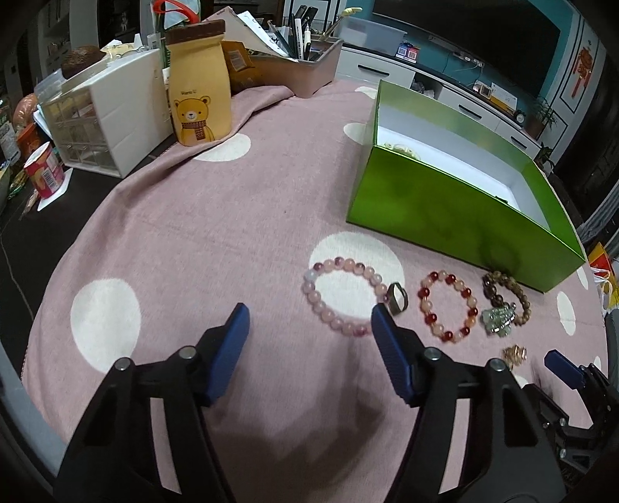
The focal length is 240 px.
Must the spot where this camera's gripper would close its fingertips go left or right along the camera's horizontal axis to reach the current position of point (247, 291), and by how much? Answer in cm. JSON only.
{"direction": "left", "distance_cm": 3.9}

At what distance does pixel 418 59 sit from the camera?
136.3cm

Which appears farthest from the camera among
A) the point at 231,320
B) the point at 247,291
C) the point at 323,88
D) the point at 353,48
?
the point at 353,48

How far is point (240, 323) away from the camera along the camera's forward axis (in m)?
0.104

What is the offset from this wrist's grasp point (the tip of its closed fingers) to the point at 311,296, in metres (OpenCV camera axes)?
(0.001, -0.003, 0.015)

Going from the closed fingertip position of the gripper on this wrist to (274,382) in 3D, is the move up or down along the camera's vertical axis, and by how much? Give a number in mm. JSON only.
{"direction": "down", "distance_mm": 42}

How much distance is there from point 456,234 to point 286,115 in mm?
256

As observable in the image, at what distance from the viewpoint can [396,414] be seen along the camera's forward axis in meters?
0.111

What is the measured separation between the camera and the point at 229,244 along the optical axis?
0.163 metres

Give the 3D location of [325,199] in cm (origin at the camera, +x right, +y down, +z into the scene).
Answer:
(1.3, -4.0, 20.2)

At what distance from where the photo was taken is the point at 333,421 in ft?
0.350

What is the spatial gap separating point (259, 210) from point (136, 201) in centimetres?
11.6

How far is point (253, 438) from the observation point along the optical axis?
0.312ft

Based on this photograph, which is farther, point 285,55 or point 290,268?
point 285,55

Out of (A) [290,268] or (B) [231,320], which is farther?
(A) [290,268]

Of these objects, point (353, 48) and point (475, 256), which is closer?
point (475, 256)

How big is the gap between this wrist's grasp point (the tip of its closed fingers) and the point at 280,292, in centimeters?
2.6

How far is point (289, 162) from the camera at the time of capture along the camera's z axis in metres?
0.225

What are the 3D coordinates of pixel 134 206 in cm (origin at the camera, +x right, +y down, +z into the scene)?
(-15.4, -3.4, 16.5)

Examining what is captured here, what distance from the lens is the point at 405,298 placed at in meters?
0.139

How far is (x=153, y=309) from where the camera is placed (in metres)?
0.126

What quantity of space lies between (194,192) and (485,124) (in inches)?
85.09

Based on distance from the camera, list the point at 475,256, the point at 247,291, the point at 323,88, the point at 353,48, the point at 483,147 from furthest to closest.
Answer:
the point at 353,48 → the point at 323,88 → the point at 483,147 → the point at 475,256 → the point at 247,291

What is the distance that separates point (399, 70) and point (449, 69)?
59.2 centimetres

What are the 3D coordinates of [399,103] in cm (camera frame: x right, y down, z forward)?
(12.1, -19.1, 26.3)

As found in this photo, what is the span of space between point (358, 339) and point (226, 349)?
86mm

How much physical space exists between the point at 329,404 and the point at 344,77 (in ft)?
6.217
